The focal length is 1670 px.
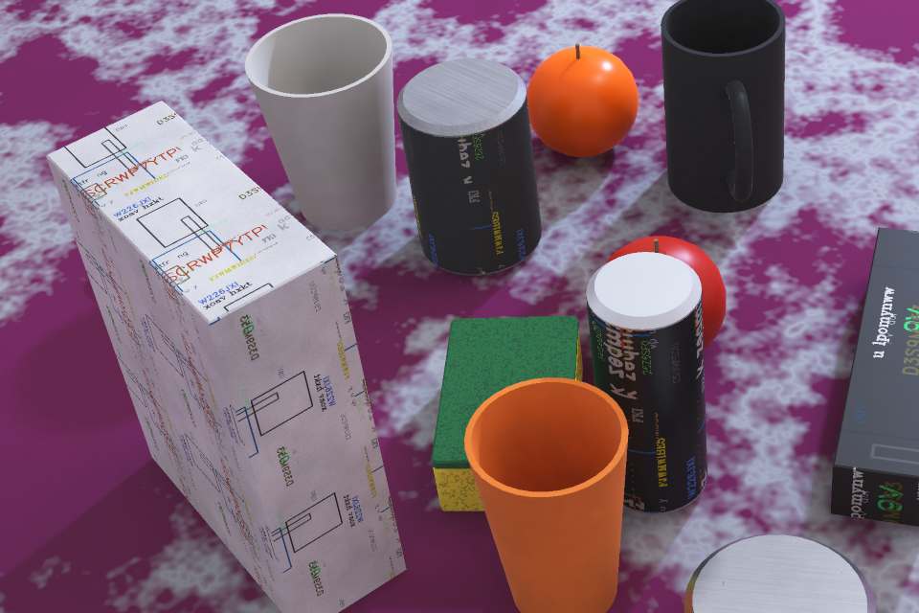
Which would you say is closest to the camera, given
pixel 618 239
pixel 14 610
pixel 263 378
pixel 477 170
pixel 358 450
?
pixel 263 378

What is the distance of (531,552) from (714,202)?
332mm

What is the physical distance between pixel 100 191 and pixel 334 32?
12.34 inches

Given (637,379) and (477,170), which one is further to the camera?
(477,170)

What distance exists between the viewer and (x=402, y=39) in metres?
1.193

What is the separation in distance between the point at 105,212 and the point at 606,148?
0.402 meters

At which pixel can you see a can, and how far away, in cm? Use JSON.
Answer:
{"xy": [653, 374], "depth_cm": 76.7}

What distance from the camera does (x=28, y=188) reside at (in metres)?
1.112

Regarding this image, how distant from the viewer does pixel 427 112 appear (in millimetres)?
930

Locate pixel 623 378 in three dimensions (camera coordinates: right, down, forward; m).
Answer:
(0.076, 0.034, 0.773)

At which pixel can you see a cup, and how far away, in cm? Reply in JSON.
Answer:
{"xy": [545, 455], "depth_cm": 78.9}

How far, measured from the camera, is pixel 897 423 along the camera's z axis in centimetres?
81.4

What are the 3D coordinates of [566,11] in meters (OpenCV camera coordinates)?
(0.077, -0.211, 1.195)

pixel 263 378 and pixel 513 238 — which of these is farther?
pixel 513 238

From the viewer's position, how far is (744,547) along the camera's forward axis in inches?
30.32

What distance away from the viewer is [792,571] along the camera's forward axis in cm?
75.7

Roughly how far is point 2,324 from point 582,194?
0.364m

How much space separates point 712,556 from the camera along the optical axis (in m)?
0.770

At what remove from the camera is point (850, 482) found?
2.637 feet
